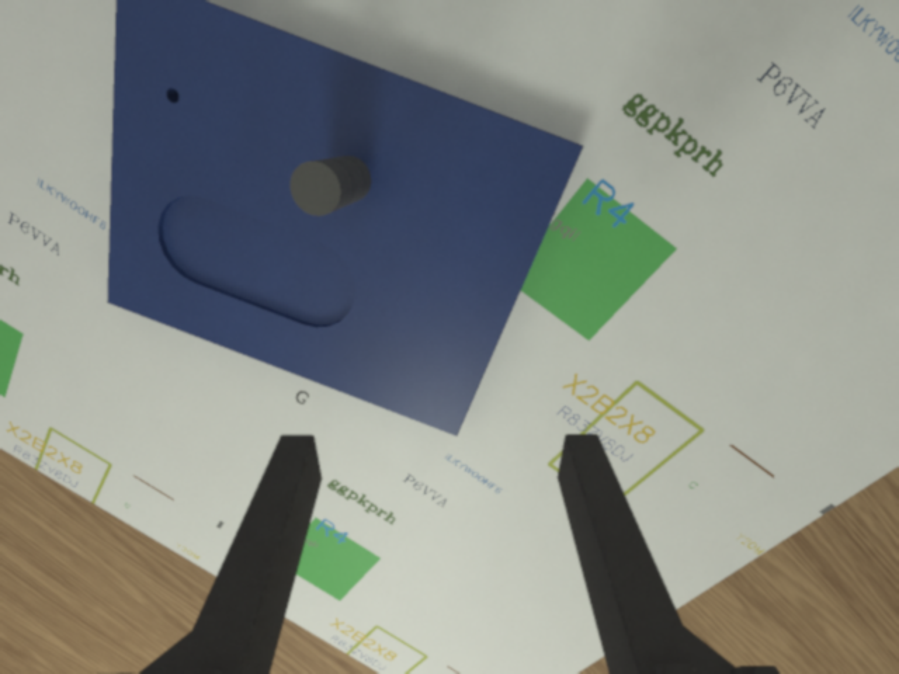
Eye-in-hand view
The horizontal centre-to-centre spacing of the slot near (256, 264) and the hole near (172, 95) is 7.0 cm.
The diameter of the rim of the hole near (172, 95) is 0.5 cm.
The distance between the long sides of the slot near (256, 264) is 3.9 cm.
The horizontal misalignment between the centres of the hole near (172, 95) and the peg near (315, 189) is 7.5 cm.
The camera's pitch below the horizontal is 65°.
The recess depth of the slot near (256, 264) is 0.3 cm.
